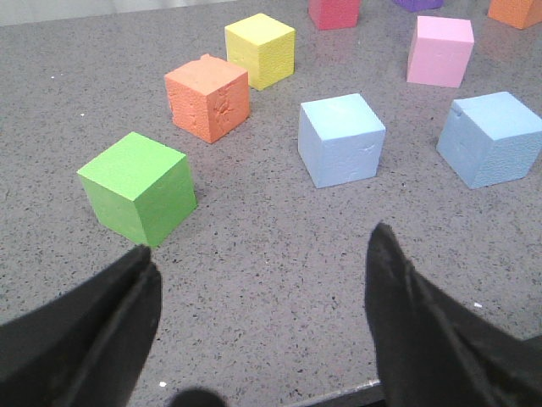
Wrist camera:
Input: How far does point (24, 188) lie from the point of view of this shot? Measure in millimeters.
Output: about 393 mm
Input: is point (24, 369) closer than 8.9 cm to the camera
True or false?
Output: true
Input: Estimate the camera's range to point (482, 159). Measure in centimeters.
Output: about 36.3 cm
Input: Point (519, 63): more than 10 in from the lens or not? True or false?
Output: true
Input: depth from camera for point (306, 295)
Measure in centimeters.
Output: about 31.2 cm
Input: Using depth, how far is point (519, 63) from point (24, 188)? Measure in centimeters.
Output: about 60.0 cm
